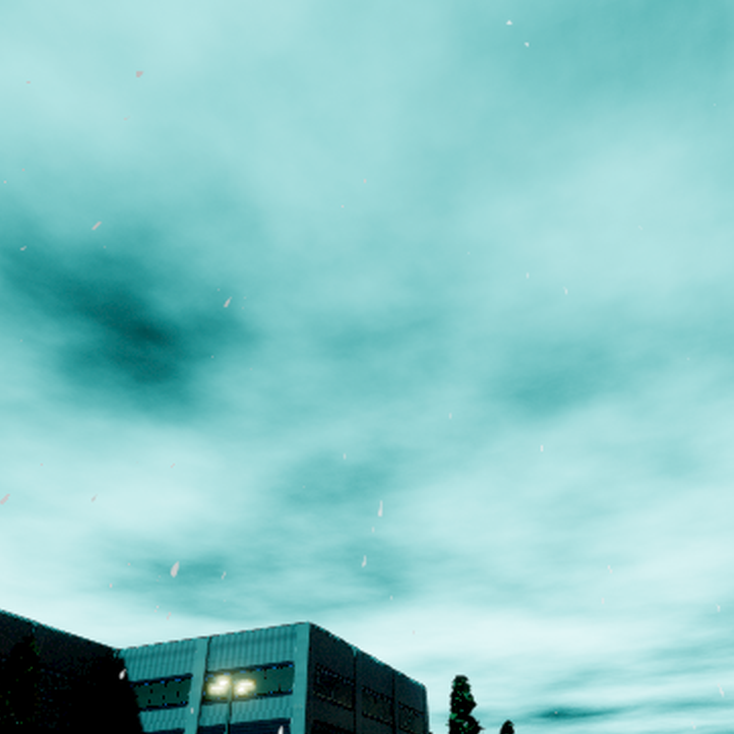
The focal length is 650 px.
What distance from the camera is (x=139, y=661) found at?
164ft

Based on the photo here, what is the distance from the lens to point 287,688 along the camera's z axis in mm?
44616

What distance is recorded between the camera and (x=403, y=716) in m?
58.7

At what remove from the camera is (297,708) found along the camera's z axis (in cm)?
4332

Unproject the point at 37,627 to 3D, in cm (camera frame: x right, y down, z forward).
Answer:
(-2159, 1686, 4507)

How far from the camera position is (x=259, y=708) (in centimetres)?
4455

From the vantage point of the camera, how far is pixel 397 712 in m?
56.7

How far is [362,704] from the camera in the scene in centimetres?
5171

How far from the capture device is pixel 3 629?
1692 inches

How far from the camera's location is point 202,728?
149 feet
